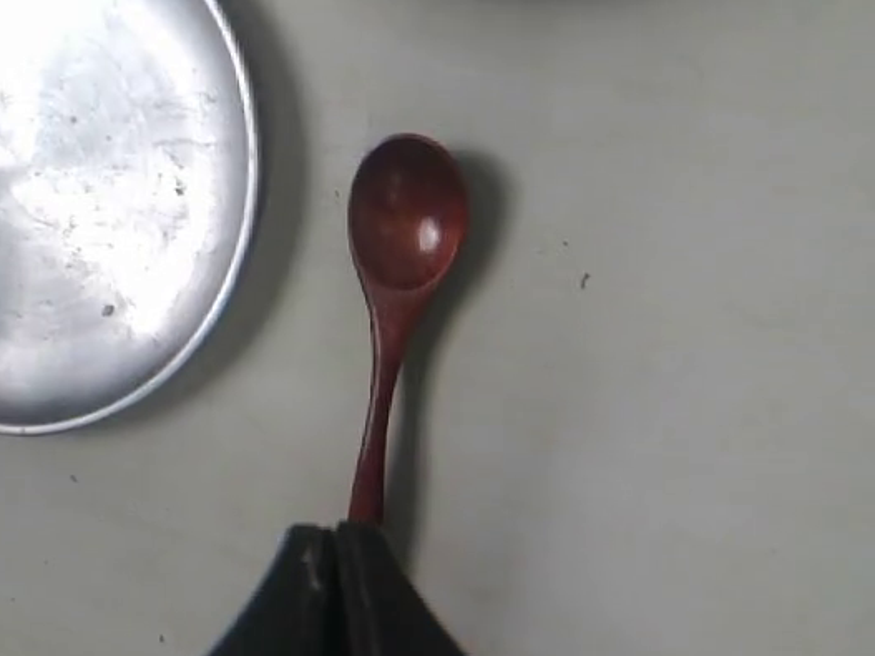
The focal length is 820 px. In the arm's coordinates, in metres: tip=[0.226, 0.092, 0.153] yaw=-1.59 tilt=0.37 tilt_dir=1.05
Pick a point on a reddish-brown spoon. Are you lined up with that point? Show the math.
Reddish-brown spoon: at (407, 211)
Where the gripper would land: (488, 379)
Error right in the picture ≈ -0.027 m
Error up in the picture ≈ 0.054 m
Picture right, in the arm's axes = (cos(yaw), sin(yaw)) = (cos(-1.59), sin(-1.59)) = (-0.019, -1.000)
Picture up, in the arm's axes = (-sin(yaw), cos(yaw)) = (1.000, -0.019)
Move = error right × picture right + error up × picture up = -0.027 × (-0.019, -1.000) + 0.054 × (1.000, -0.019) = (0.055, 0.026) m
New position = tip + move = (0.226, 0.092) + (0.055, 0.026) = (0.281, 0.118) m
Length of the move = √(0.055² + 0.026²) = 0.061 m
Lined up (within 0.02 m)? 0.061 ≥ 0.02, so no
